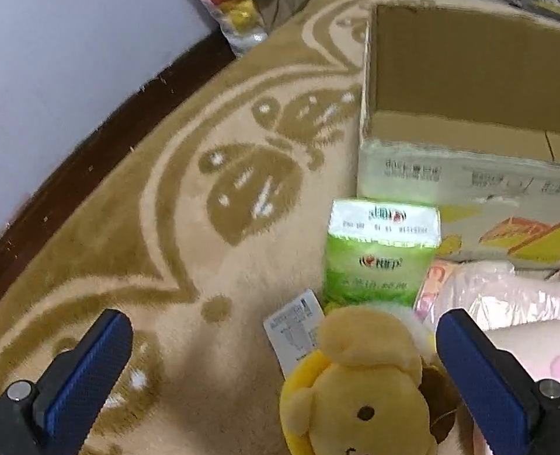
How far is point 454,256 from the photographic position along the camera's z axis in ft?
0.68

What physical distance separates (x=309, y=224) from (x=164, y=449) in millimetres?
182

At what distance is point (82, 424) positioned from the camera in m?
0.07

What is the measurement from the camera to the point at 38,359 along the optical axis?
0.754 feet

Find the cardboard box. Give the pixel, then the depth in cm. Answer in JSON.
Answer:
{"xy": [493, 101], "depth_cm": 24.8}

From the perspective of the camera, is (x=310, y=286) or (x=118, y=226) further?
(x=118, y=226)

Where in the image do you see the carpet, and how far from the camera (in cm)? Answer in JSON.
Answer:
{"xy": [185, 439], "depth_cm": 18.4}

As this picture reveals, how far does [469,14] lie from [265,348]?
0.862 feet

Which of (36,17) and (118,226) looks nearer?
(118,226)

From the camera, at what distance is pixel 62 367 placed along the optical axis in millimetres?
72

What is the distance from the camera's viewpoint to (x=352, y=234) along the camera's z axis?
0.16m

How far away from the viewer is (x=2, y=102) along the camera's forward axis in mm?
694

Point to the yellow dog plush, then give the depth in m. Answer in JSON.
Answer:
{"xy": [360, 417], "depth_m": 0.126}

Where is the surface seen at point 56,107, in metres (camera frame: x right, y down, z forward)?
(-0.644, -0.334, 0.846)

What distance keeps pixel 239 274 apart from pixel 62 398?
7.32 inches

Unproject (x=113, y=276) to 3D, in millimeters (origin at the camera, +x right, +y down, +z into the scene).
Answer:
(-134, 41, 267)

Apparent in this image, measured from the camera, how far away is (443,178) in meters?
0.15

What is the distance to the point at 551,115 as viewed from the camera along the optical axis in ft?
0.78

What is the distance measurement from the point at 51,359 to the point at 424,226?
281 millimetres

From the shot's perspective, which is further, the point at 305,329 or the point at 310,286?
the point at 310,286
